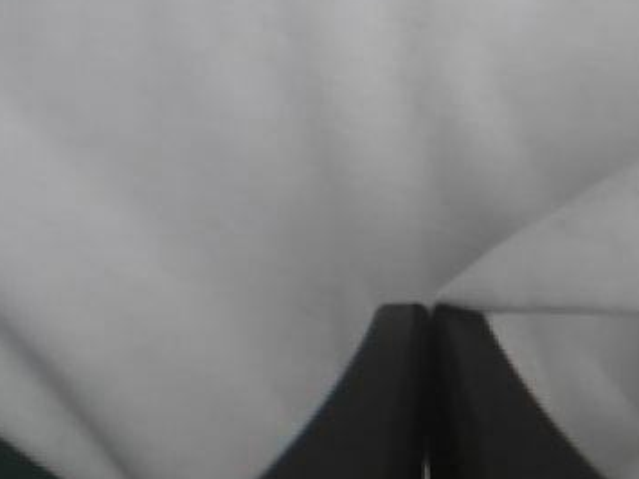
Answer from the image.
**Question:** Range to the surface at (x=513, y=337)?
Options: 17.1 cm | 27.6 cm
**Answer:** 17.1 cm

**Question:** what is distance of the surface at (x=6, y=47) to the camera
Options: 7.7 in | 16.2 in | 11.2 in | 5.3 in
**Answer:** 7.7 in

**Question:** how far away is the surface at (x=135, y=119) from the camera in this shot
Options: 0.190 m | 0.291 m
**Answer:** 0.190 m

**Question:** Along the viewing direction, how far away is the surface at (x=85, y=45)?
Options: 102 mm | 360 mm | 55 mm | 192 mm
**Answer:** 192 mm

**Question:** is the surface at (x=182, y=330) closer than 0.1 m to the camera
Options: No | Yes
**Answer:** No

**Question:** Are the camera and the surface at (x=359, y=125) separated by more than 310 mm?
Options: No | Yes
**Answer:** No

